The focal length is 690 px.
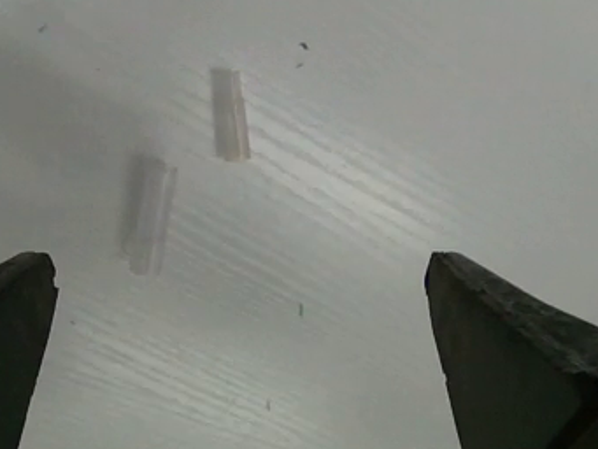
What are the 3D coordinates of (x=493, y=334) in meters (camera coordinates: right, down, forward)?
(0.031, 0.017, 0.111)

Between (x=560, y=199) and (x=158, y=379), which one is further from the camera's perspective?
(x=560, y=199)

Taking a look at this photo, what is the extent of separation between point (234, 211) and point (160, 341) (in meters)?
0.057

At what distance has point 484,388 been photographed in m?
0.117

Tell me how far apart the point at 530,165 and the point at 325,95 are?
10.9 centimetres

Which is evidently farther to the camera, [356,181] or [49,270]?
[356,181]

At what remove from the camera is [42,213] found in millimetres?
235

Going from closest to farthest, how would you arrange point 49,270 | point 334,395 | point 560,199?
point 49,270
point 334,395
point 560,199

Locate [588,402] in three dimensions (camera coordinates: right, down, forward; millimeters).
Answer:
(33, 20, 80)

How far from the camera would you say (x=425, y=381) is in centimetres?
32.1

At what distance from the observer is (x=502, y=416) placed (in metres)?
0.108

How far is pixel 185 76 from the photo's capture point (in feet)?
0.797

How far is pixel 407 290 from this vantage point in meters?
0.304

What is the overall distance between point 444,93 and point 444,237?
0.063m

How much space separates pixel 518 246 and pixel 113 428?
0.640ft

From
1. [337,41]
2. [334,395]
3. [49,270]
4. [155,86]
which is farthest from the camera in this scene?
[334,395]

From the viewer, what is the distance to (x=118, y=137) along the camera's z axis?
0.783ft

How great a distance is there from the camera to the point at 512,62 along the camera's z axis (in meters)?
0.297

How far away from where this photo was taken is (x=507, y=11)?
29.0 cm

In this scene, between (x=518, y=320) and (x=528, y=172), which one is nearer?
(x=518, y=320)

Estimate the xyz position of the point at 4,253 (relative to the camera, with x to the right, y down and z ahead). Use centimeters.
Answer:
(-10.2, 1.0, 23.3)

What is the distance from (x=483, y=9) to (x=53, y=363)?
0.221 m

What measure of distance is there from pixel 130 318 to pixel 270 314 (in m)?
0.057
